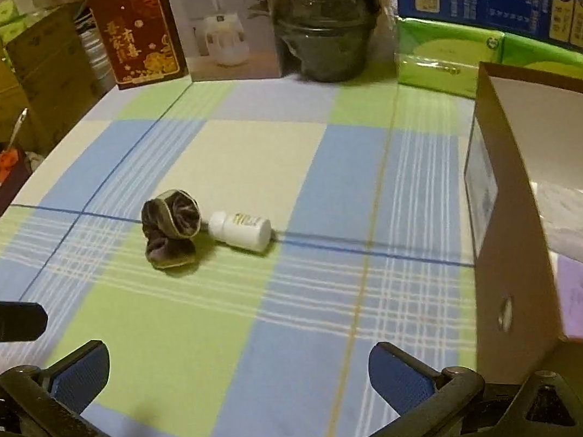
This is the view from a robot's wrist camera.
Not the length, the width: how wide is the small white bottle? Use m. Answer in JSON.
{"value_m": 0.028}
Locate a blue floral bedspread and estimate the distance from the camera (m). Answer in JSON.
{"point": null, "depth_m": null}
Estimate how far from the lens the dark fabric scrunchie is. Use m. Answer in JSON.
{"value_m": 0.311}
